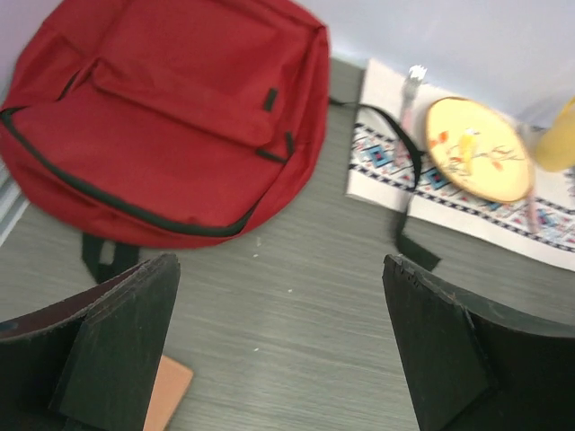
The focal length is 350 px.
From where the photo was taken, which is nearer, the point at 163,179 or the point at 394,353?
the point at 163,179

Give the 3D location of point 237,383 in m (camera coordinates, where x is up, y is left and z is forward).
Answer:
(-0.161, 0.049, 0.340)

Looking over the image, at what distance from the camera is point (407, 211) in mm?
473

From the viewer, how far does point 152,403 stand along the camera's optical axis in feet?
0.981

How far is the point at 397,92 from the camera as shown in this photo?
0.589 metres

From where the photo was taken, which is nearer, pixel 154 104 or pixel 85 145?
pixel 85 145

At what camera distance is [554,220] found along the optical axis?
1.826 ft

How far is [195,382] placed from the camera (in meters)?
0.331

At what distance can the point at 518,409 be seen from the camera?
6.7cm

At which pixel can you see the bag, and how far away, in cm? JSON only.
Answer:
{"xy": [220, 193], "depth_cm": 36.4}

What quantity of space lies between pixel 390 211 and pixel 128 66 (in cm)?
37.5

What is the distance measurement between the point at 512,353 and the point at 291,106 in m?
0.450

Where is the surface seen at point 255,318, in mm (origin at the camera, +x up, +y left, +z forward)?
(-106, 35, 372)

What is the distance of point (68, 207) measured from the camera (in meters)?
0.328

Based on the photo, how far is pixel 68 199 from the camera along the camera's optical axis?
0.324m

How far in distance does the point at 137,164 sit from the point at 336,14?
42.7 centimetres

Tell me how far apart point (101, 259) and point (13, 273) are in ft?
0.250
